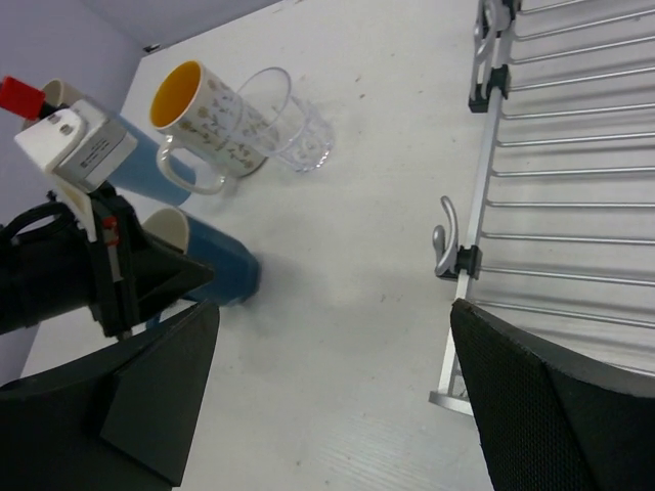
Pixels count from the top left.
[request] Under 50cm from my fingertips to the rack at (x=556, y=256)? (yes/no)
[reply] Yes
